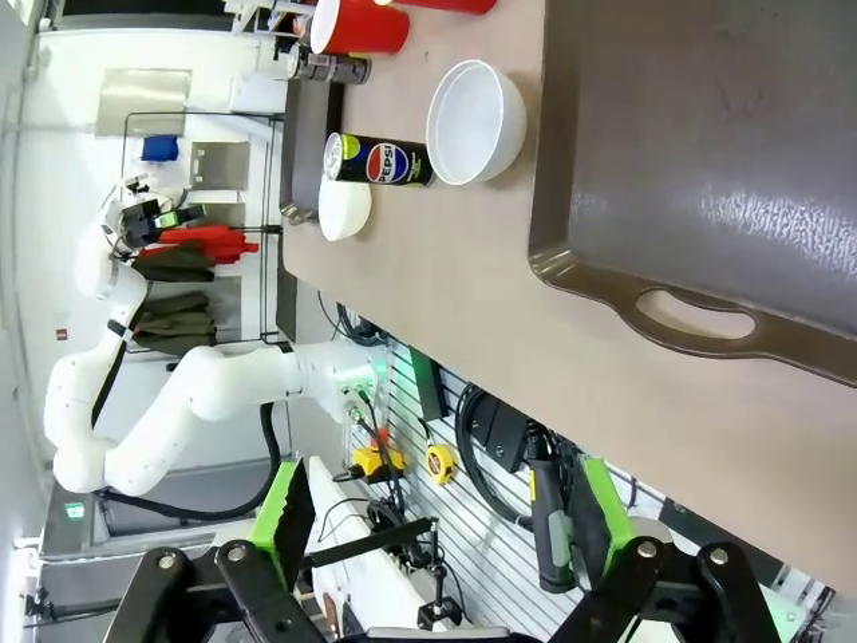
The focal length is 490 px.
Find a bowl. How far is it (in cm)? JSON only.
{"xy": [477, 113], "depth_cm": 43.8}
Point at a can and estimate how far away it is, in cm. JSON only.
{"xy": [358, 160], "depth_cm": 47.0}
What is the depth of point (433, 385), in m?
0.823
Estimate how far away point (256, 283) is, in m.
4.389
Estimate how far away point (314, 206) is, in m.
0.886
